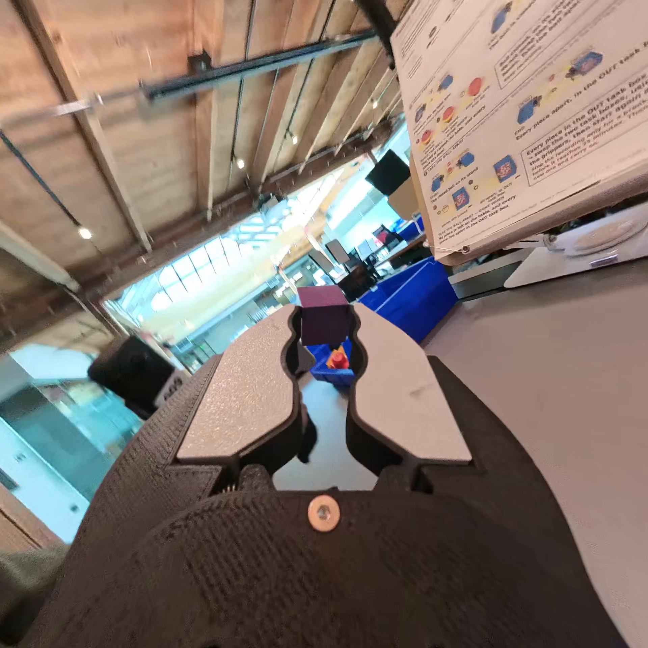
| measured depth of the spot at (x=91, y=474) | 14 ft. |
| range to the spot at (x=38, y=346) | 15 ft. |
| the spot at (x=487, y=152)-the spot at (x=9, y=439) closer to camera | The spot at (x=487, y=152). |
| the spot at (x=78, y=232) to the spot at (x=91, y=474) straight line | 12 ft. |
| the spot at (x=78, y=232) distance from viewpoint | 12 ft. |
